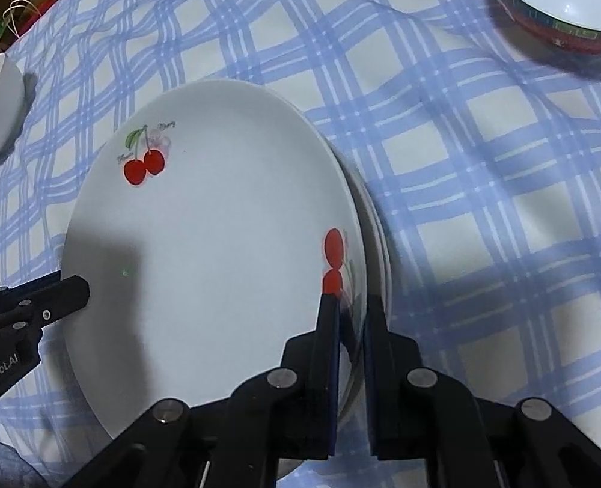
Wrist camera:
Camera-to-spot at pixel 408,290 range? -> approximately 0.160 m
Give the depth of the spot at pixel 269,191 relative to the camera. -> approximately 0.161 m
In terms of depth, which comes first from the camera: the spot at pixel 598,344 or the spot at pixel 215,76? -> the spot at pixel 598,344
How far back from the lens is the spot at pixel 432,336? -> approximately 0.153 m
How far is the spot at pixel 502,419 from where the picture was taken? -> approximately 0.065 m
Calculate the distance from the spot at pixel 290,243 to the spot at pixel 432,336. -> approximately 0.074 m
